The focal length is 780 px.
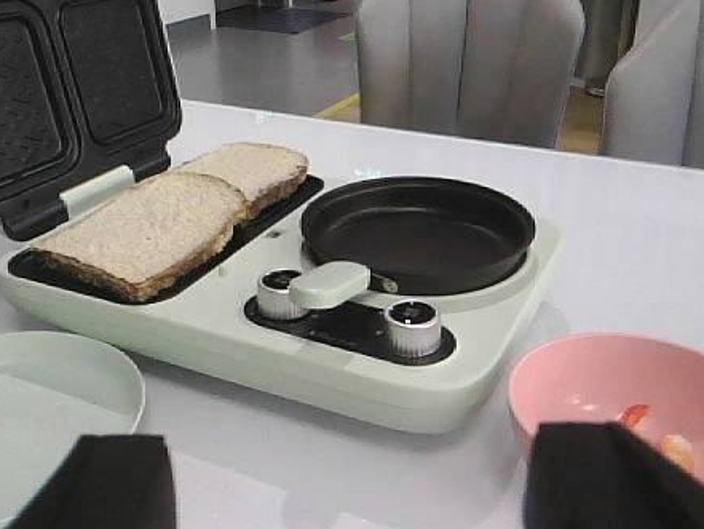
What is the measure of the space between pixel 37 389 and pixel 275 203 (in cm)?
23.0

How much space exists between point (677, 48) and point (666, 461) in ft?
4.168

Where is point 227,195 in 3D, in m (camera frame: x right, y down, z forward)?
(-0.093, -0.051, 0.582)

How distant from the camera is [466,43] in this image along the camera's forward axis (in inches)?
71.19

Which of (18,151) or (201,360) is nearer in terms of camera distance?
(201,360)

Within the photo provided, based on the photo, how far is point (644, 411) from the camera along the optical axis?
1.477 ft

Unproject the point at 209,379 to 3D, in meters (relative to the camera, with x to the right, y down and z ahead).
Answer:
(-0.094, 0.076, 0.518)

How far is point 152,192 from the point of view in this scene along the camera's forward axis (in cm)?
59.1

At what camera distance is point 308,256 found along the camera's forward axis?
0.546 metres

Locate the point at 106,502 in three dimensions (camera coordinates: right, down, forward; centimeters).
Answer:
(-2.9, 2.8, 9.3)

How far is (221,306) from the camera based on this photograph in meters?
0.487

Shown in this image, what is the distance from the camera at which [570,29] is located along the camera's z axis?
1.629 meters

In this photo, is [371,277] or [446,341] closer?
[446,341]

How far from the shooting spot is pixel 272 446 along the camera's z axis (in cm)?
46.0

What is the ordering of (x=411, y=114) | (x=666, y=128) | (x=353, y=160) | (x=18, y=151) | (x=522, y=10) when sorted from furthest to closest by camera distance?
(x=411, y=114) → (x=522, y=10) → (x=666, y=128) → (x=353, y=160) → (x=18, y=151)

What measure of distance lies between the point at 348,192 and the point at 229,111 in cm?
51.7

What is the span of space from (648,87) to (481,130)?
2.107 feet

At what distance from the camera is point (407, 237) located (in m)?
0.585

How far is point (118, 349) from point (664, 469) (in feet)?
1.524

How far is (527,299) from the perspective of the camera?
1.628 ft

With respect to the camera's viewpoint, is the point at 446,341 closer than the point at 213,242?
Yes

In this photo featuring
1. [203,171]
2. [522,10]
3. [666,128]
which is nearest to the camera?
[203,171]

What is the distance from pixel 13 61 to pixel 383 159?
1.428ft
